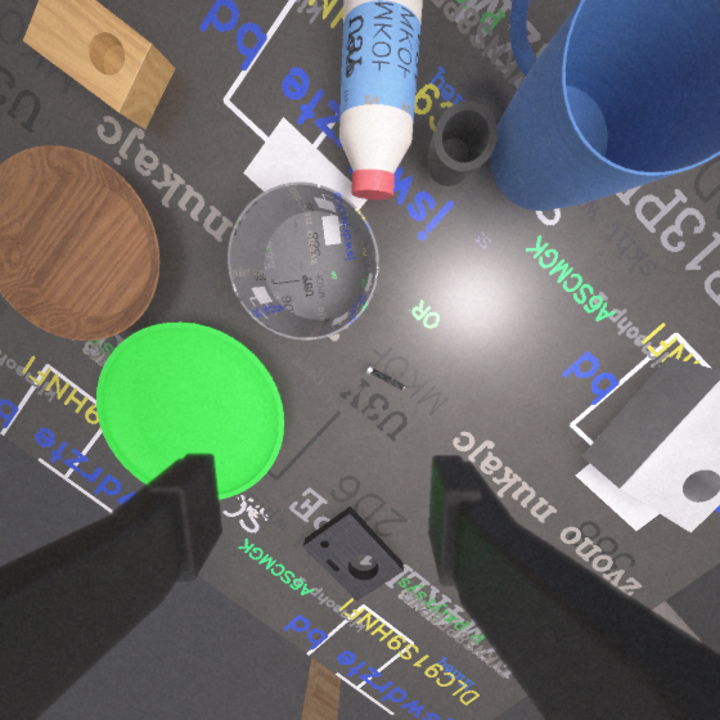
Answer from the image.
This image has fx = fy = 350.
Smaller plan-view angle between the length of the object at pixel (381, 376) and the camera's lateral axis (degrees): 29°
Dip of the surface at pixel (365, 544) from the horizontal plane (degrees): 1°
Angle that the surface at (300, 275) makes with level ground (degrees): 0°
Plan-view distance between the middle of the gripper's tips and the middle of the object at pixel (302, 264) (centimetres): 7 cm
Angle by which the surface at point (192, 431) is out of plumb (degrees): 90°
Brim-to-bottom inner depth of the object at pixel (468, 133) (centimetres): 4 cm
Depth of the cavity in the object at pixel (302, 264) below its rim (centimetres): 5 cm
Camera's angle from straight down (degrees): 14°
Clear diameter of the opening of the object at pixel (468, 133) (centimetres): 3 cm
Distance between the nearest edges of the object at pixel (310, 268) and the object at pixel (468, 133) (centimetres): 6 cm
